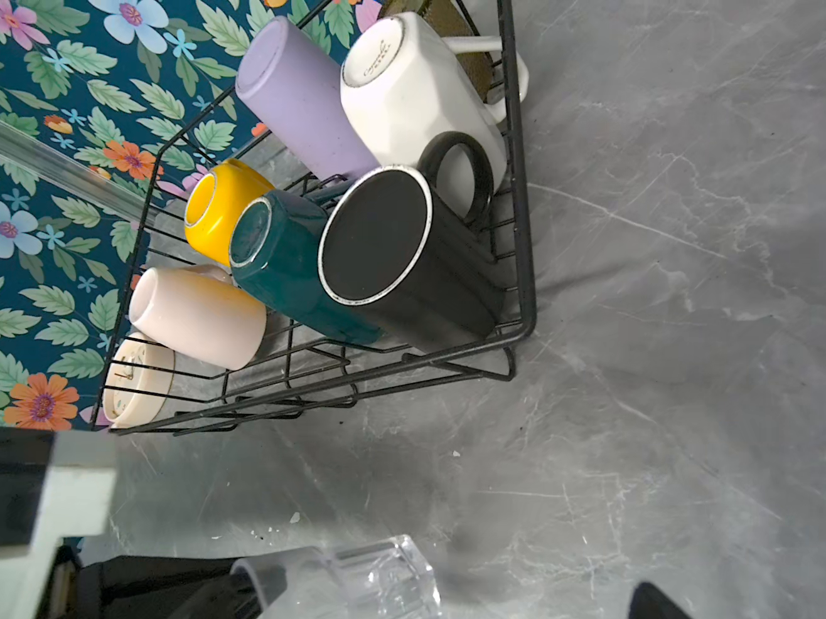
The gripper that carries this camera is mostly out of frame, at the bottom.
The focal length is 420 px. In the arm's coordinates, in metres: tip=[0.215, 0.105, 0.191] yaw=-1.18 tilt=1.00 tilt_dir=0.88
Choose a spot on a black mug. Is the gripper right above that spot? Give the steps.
Black mug: at (403, 259)
Where the gripper would land: (619, 562)
Error right in the picture ≈ -0.051 m
Error up in the picture ≈ 0.136 m
Picture right, in the arm's axes = (cos(yaw), sin(yaw)) = (cos(-1.18), sin(-1.18)) = (0.381, -0.925)
Picture up, in the arm's axes = (-sin(yaw), cos(yaw)) = (0.925, 0.381)
Move = error right × picture right + error up × picture up = -0.051 × (0.381, -0.925) + 0.136 × (0.925, 0.381) = (0.106, 0.099) m
New position = tip + move = (0.215, 0.105) + (0.106, 0.099) = (0.321, 0.204) m
Distance to move = √(0.106² + 0.099²) = 0.145 m
Lined up (within 0.02 m)? 0.145 ≥ 0.02, so no
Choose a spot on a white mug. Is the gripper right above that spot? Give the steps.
White mug: at (190, 309)
Where the gripper would land: (619, 562)
Error right in the picture ≈ -0.315 m
Error up in the picture ≈ 0.200 m
Picture right, in the arm's axes = (cos(yaw), sin(yaw)) = (cos(-1.18), sin(-1.18)) = (0.381, -0.925)
Picture up, in the arm's axes = (-sin(yaw), cos(yaw)) = (0.925, 0.381)
Move = error right × picture right + error up × picture up = -0.315 × (0.381, -0.925) + 0.200 × (0.925, 0.381) = (0.065, 0.368) m
New position = tip + move = (0.215, 0.105) + (0.065, 0.368) = (0.280, 0.473) m
Distance to move = √(0.065² + 0.368²) = 0.374 m
Lined up (within 0.02 m)? 0.374 ≥ 0.02, so no
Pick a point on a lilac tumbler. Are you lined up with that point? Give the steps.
Lilac tumbler: at (286, 84)
Where the gripper would land: (619, 562)
Error right in the picture ≈ -0.134 m
Error up in the picture ≈ 0.288 m
Picture right, in the arm's axes = (cos(yaw), sin(yaw)) = (cos(-1.18), sin(-1.18)) = (0.381, -0.925)
Picture up, in the arm's axes = (-sin(yaw), cos(yaw)) = (0.925, 0.381)
Move = error right × picture right + error up × picture up = -0.134 × (0.381, -0.925) + 0.288 × (0.925, 0.381) = (0.215, 0.234) m
New position = tip + move = (0.215, 0.105) + (0.215, 0.234) = (0.430, 0.339) m
Distance to move = √(0.215² + 0.234²) = 0.318 m
Lined up (within 0.02 m)? 0.318 ≥ 0.02, so no
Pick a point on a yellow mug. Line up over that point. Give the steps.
Yellow mug: at (231, 186)
Where the gripper would land: (619, 562)
Error right in the picture ≈ -0.239 m
Error up in the picture ≈ 0.279 m
Picture right, in the arm's axes = (cos(yaw), sin(yaw)) = (cos(-1.18), sin(-1.18)) = (0.381, -0.925)
Picture up, in the arm's axes = (-sin(yaw), cos(yaw)) = (0.925, 0.381)
Move = error right × picture right + error up × picture up = -0.239 × (0.381, -0.925) + 0.279 × (0.925, 0.381) = (0.167, 0.327) m
New position = tip + move = (0.215, 0.105) + (0.167, 0.327) = (0.382, 0.432) m
Distance to move = √(0.167² + 0.327²) = 0.367 m
Lined up before moving (within 0.02 m)? 0.367 ≥ 0.02, so no
